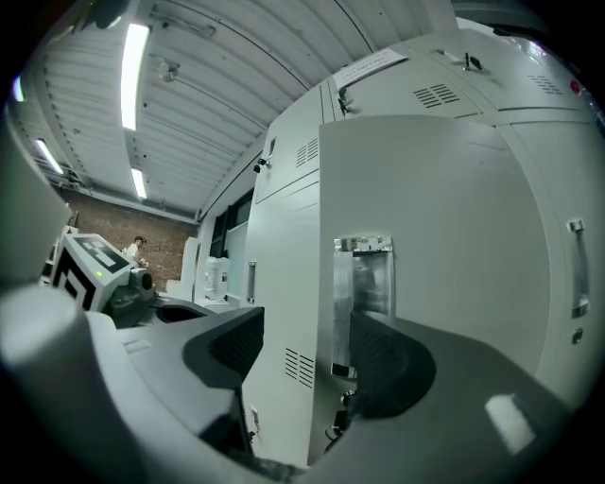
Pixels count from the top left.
From the lens, the surface at 313,280 is about 0.22 m away.
Looking through the camera, the surface at 198,293 is about 2.80 m away.
The surface at 200,201 and the surface at 276,291 sit about 4.20 m from each other.
A string stretched from the surface at 213,200 to the surface at 237,264 would measure 1.74 m.
The surface at 200,201 appears at a camera distance of 3.27 m.
The surface at 205,240 and the surface at 198,293 are 1.30 m apart.
Between the surface at 205,240 and the surface at 237,264, the greater distance from the camera belongs to the surface at 205,240.
Seen from the camera, the surface at 213,200 lies at a depth of 2.87 m.
